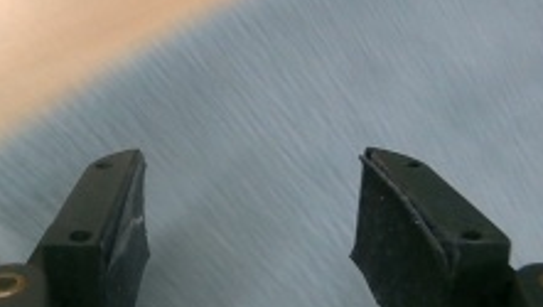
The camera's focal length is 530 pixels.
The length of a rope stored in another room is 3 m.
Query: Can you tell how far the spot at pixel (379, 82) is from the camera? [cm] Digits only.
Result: 20.9
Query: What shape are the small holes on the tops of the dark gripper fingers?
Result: Round
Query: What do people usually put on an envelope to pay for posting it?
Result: A stamp
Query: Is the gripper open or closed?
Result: The gripper is open.
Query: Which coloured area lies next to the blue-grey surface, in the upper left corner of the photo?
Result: A tan area
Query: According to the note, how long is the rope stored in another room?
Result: 3 m
